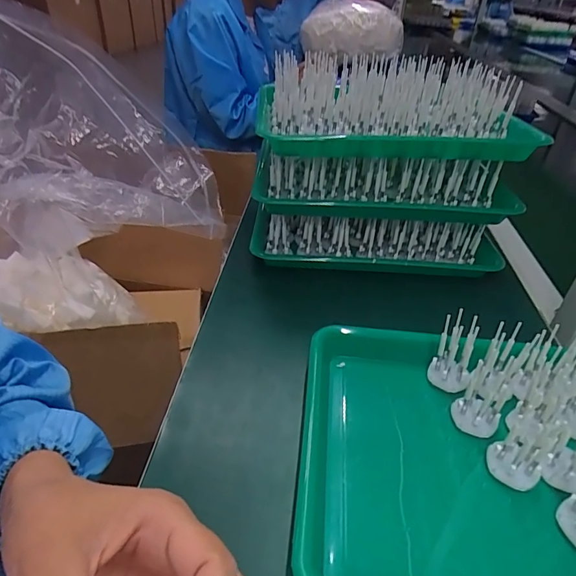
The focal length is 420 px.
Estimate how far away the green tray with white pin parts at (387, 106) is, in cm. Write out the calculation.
Edges: (256, 130), (552, 139)
Actual span ≈ 36.2 cm
Span in pixels = √((552 - 256)² + (139 - 130)²) = 296 px
Distance from the camera = focal length × actual span / span in pixels = 420 × 36.2 / 296 = 51.4 cm
